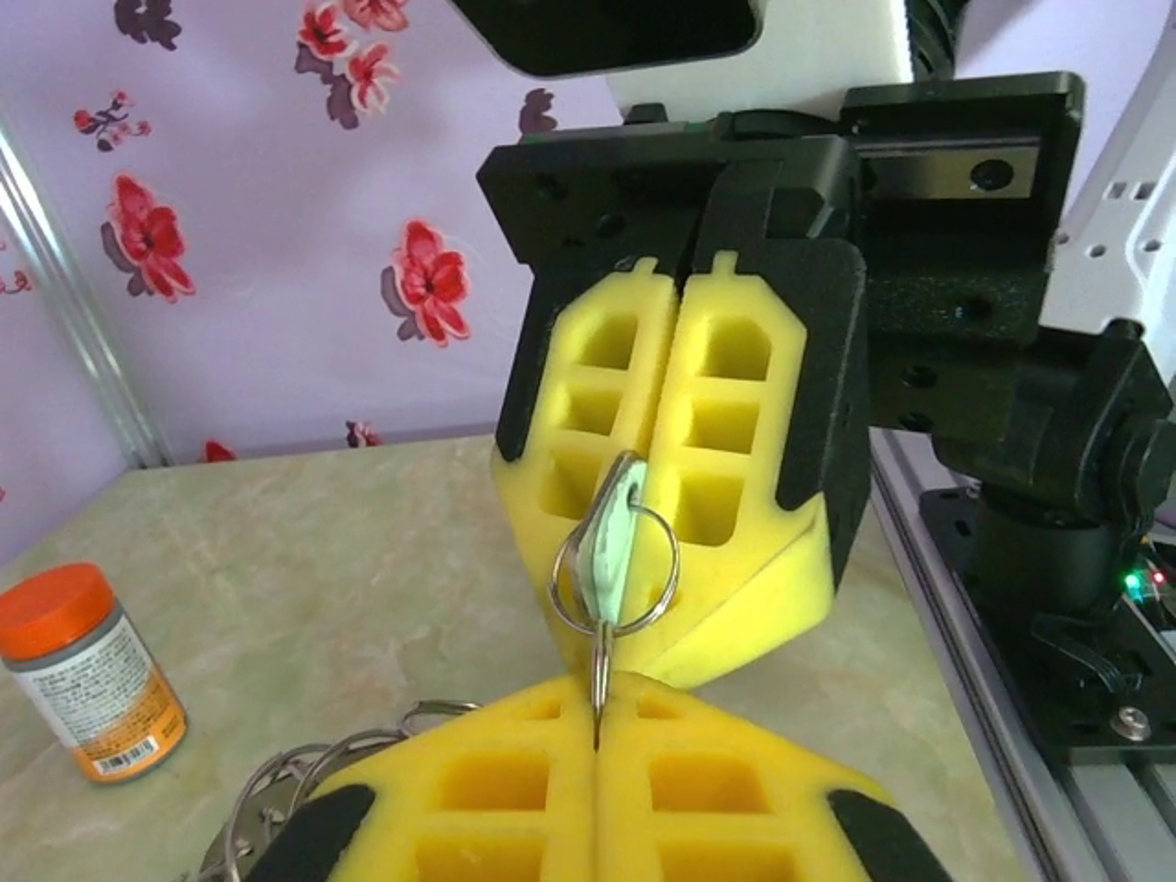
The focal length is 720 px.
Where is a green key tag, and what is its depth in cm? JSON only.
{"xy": [610, 531], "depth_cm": 9.7}
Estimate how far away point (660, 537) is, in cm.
10.3
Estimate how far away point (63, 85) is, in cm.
63.0
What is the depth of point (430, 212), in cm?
64.8
